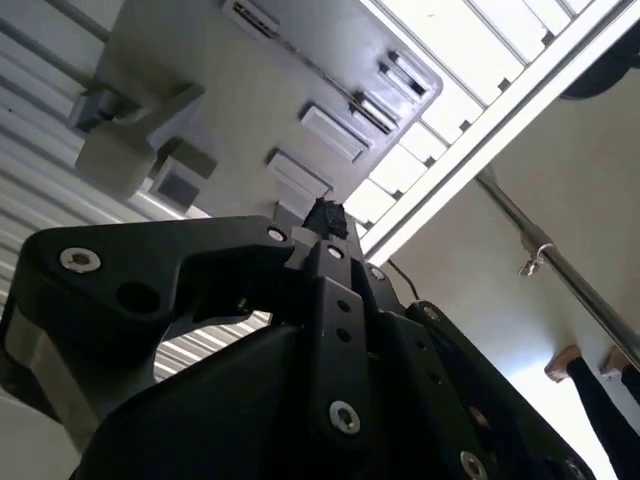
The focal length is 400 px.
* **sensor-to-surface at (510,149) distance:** 1148 mm
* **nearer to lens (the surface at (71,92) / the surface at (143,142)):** the surface at (143,142)
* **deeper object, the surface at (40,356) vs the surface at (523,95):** the surface at (523,95)
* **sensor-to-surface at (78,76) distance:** 302 mm
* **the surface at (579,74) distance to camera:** 297 mm
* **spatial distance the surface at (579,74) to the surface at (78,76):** 383 mm
